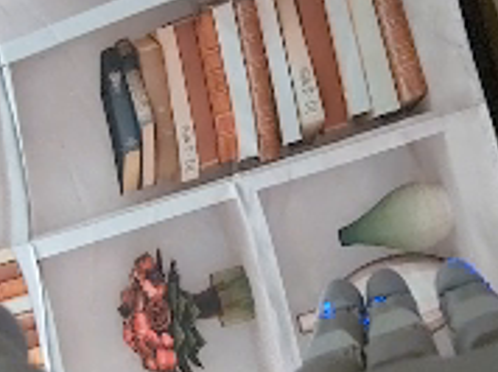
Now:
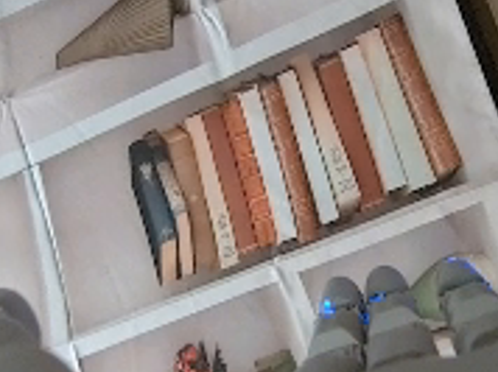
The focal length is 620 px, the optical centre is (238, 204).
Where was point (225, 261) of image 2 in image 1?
[186, 174]
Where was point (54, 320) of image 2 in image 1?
[16, 220]
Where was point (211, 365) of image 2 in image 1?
[166, 275]
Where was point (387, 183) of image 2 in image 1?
[352, 107]
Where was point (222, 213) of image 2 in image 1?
[187, 127]
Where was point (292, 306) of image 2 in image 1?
[248, 224]
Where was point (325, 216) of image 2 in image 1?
[288, 136]
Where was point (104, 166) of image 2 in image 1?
[75, 71]
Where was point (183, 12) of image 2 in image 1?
out of view
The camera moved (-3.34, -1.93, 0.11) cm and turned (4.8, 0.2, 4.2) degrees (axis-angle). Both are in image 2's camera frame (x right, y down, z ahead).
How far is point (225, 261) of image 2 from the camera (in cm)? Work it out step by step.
Same point in image 1: (186, 174)
Lens distortion: small
Without the rotation = (186, 174) rotated by (-4.8, -0.2, -4.2) degrees = (184, 230)
Disparity in x = 184 - 225 = -41 px
Pixels from centre = 184 - 238 = -54 px
Depth = (focal length * move right - pixels from centre * move ahead) / disparity = (620 * (-3.34) - (-54) * 0.11) / (-41) = (-2070.8 - (-5.94)) / (-41) = -2064.86 / (-41) = 50.4 cm
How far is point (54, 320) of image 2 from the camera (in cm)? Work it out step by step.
Same point in image 1: (16, 220)
Lens distortion: small, but non-square pixels can throw off triangulation
Estimated depth ~ 53.7 cm
